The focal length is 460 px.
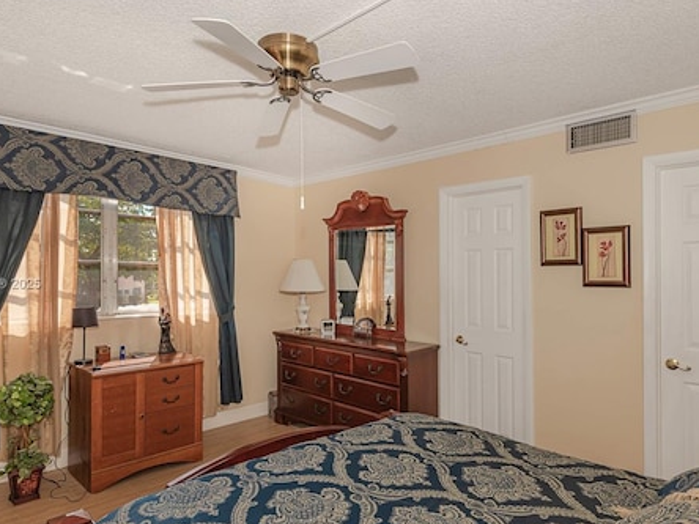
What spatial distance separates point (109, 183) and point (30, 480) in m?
2.21

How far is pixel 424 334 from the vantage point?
4020mm

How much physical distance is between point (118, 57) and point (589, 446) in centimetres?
368

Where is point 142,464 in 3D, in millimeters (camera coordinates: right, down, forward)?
(-1522, 1497, 3259)

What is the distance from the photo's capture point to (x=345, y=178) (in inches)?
184

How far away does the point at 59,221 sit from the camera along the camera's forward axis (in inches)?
136

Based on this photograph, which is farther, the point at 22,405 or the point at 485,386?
the point at 485,386

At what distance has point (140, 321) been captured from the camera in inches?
154

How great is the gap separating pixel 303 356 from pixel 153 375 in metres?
1.42

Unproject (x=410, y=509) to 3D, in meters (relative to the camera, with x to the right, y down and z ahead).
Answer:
(0.19, 0.77, 1.38)

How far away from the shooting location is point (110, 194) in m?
3.65

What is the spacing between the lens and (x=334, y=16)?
194 centimetres

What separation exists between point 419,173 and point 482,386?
1.89 metres

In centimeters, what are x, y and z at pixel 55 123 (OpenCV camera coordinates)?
(-208, -98, 326)

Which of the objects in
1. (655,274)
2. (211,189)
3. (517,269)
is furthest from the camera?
(211,189)

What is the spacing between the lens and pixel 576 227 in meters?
3.19

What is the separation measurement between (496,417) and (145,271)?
126 inches

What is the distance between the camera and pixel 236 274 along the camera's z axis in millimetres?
4612

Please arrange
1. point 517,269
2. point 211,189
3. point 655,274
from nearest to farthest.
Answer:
point 655,274 → point 517,269 → point 211,189

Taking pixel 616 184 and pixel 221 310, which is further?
pixel 221 310

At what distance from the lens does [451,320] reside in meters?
3.86

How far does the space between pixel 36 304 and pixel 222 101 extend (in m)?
2.06

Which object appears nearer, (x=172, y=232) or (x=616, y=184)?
(x=616, y=184)
